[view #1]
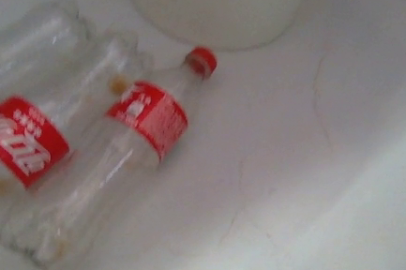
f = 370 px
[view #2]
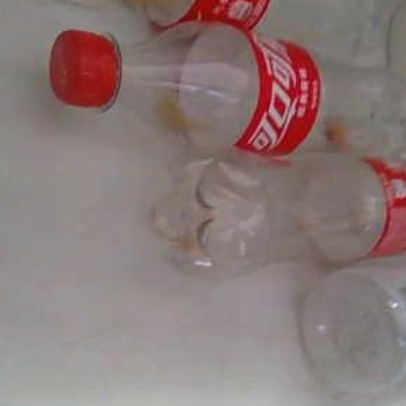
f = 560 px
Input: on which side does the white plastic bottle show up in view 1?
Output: Left
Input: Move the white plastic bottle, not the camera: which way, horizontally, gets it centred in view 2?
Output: Left
